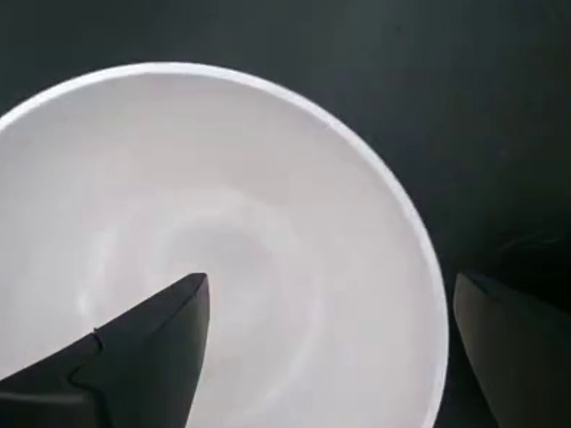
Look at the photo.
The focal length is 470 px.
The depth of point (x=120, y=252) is 0.202m.
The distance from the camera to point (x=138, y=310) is 0.084m.
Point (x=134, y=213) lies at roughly 0.199m from the camera.
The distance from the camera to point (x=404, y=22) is 0.196m.
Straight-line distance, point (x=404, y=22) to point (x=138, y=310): 0.168m.
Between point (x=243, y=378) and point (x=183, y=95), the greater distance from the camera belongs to point (x=243, y=378).
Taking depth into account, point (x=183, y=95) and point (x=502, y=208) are 0.140m apart.
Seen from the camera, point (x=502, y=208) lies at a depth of 0.199m.
